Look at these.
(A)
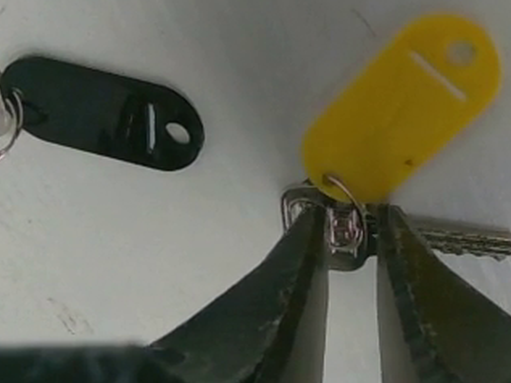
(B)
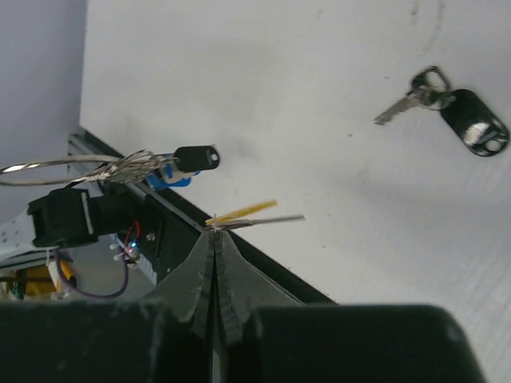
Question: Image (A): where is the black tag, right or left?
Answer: left

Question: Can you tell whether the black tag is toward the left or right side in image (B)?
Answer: right

